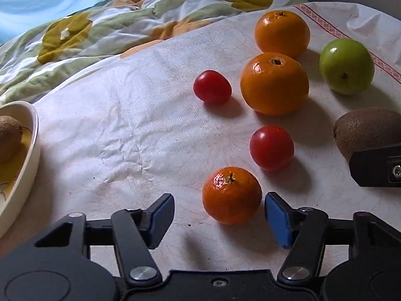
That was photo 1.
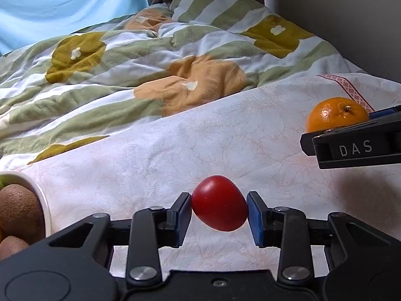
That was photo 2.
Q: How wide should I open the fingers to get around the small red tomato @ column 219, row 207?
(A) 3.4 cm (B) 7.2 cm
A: A
